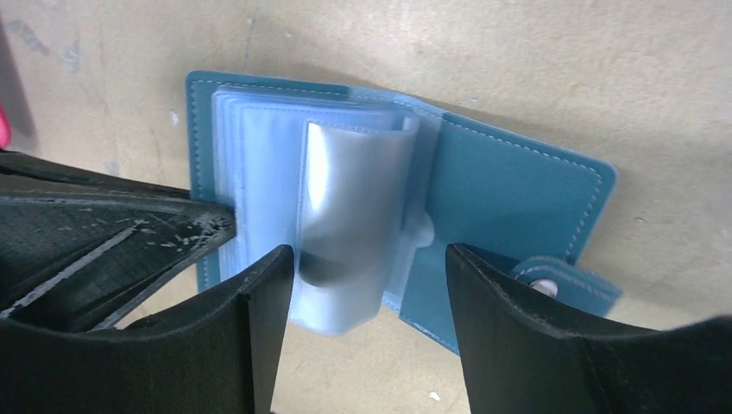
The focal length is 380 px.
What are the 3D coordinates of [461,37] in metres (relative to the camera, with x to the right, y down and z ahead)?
(0.030, -0.061, 0.129)

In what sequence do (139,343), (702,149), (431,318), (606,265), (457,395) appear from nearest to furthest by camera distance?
(139,343) < (702,149) < (606,265) < (431,318) < (457,395)

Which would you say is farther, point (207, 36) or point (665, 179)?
point (207, 36)

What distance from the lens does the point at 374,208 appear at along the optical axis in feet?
0.437

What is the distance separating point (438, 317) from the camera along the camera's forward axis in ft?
0.554

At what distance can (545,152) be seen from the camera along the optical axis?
127mm

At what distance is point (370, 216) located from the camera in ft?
0.441

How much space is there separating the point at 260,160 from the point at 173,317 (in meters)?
0.070

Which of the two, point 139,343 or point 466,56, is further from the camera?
point 466,56

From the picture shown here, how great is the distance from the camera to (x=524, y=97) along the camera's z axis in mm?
128

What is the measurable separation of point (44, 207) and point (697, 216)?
0.682 ft

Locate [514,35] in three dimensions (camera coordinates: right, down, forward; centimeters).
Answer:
(4.6, -5.8, 12.2)

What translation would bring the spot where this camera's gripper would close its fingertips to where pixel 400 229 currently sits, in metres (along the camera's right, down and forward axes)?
(0.014, -0.008, 0.011)

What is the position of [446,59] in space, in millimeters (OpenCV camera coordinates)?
(26, -55, 134)

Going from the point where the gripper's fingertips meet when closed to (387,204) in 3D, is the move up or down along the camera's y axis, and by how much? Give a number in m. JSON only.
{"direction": "up", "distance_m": 0.018}

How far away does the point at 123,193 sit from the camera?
128 mm

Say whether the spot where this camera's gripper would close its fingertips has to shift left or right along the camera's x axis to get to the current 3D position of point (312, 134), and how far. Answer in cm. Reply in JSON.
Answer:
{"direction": "left", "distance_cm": 1.8}

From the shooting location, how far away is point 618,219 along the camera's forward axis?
0.130 m

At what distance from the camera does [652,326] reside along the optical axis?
0.460 feet

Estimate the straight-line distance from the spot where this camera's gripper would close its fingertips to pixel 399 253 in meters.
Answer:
0.021

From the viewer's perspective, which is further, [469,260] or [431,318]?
[431,318]

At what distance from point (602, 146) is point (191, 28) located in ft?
0.603

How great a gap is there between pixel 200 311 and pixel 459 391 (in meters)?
0.161

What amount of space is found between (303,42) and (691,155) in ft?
0.472

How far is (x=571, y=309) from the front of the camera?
0.271ft

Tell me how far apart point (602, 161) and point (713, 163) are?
0.030 meters

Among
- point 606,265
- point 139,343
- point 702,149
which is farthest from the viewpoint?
point 606,265
